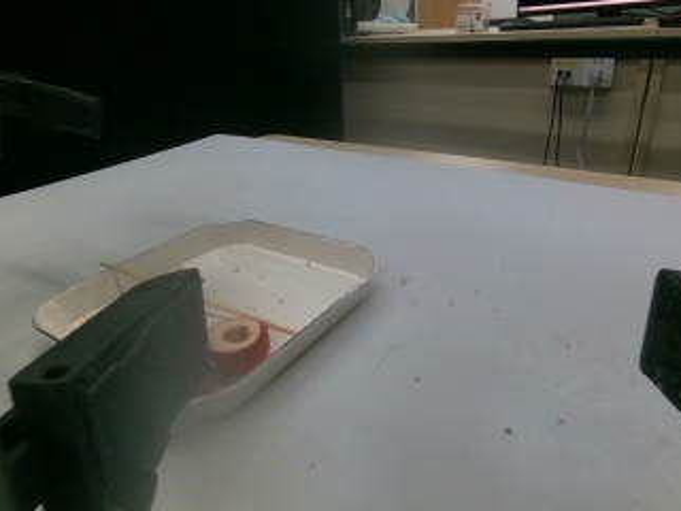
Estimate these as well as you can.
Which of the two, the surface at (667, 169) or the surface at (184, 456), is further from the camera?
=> The surface at (667, 169), I'd say.
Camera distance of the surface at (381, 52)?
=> Roughly 165.8 centimetres from the viewpoint.
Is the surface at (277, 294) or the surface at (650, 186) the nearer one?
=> The surface at (277, 294) is closest.
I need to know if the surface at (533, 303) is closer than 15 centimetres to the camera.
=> no
